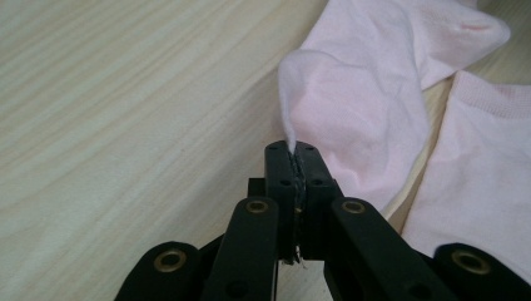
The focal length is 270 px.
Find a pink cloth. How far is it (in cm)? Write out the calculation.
Position in the image: (383, 47)
Edges: (313, 29), (424, 108)
Size in the image = √((424 − 313)² + (108 − 29)²) = 136 px
Real size ≈ 6.0 cm
Distance = focal length × real size / size in the image = 270 × 6.0 / 136 = 11.9 cm
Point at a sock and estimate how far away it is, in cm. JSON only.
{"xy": [471, 210], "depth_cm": 12.4}
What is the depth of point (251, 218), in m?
0.066
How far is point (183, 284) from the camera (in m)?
0.052
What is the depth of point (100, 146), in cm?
12.9
